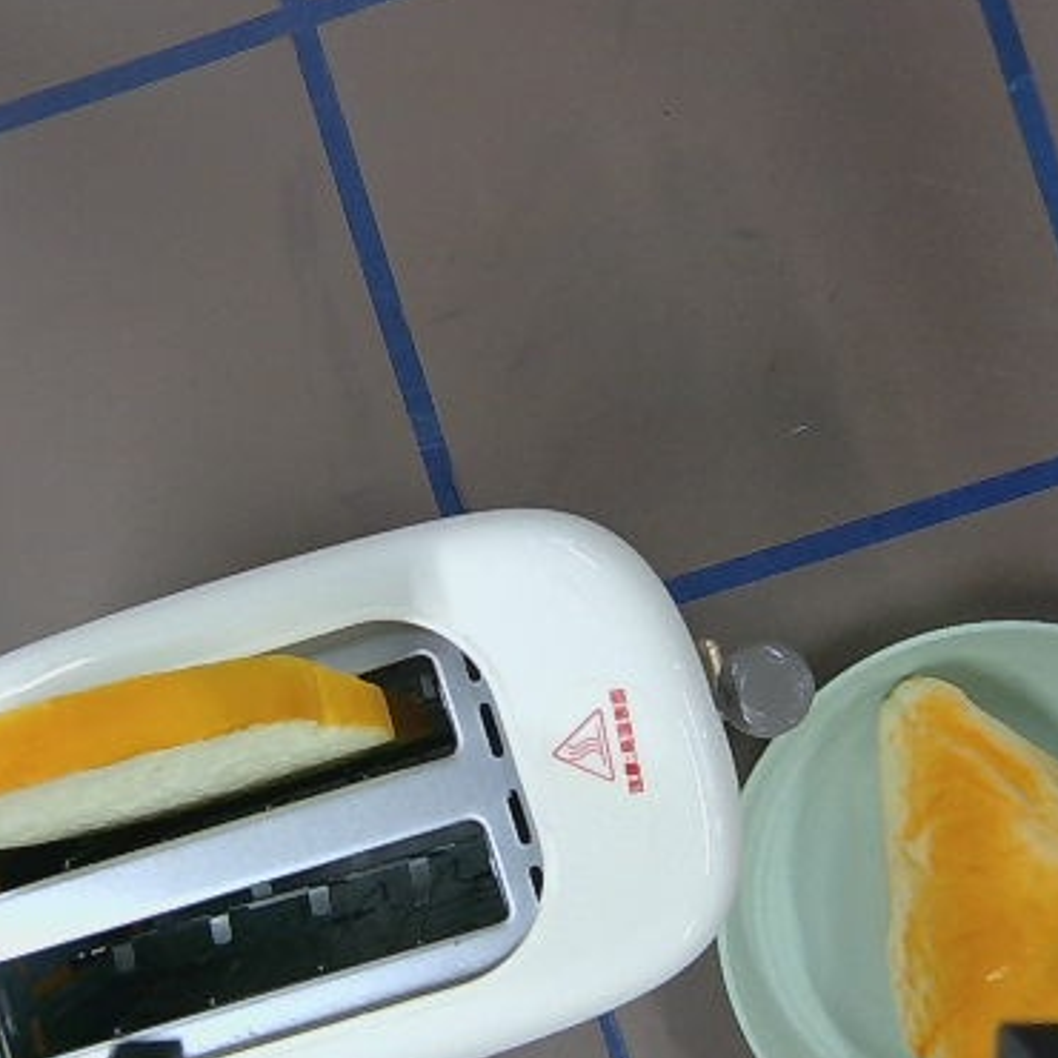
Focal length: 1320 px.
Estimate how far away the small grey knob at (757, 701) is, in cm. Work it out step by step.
Physical span ≈ 2.3 cm
Endpoints: (757, 644), (757, 736)
Span in pixels = 736 - 644 = 92 px
Depth = focal length × physical span / span in pixels = 1320 × 2.3 / 92 = 33.0 cm
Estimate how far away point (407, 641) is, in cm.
32.2
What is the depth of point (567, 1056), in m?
0.485
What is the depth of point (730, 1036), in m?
0.483
